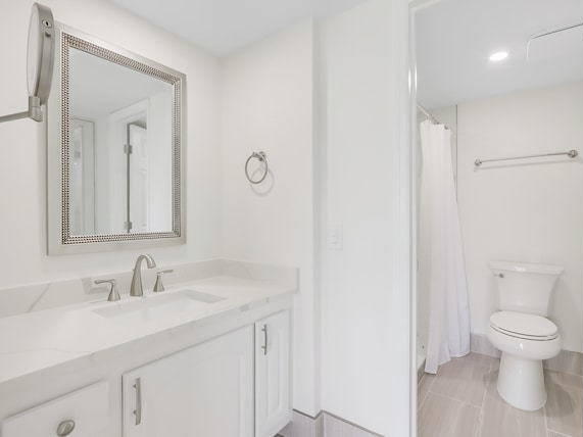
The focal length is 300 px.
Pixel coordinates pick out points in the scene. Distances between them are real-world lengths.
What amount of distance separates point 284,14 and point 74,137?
1179 millimetres

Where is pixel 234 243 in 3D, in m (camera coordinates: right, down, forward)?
(-0.36, 0.16, 1.93)

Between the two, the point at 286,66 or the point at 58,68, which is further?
the point at 286,66

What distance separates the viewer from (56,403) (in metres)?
0.82

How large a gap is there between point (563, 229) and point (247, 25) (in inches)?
105

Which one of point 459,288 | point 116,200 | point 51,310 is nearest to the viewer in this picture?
point 51,310

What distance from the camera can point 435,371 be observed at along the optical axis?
231 cm

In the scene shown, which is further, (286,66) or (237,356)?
(286,66)

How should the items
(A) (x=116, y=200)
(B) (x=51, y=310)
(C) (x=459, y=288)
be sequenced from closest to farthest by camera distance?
(B) (x=51, y=310) → (A) (x=116, y=200) → (C) (x=459, y=288)

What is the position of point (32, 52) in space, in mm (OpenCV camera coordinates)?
(-722, -463, 846)

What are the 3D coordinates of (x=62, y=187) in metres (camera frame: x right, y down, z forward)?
(-0.99, -0.14, 1.31)

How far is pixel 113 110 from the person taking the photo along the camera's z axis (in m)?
1.50

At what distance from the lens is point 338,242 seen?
1587mm

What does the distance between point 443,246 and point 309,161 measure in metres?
1.50

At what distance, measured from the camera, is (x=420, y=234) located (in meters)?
2.48

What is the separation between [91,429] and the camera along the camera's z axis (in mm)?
888

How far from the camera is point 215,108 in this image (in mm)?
1956

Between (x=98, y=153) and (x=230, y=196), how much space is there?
749 millimetres

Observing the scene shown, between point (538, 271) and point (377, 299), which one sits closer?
point (377, 299)

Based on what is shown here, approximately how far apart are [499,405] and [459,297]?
838mm

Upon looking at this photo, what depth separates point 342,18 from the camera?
1.57 metres

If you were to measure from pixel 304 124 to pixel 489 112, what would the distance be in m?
1.97

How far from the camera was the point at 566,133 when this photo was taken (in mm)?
2310
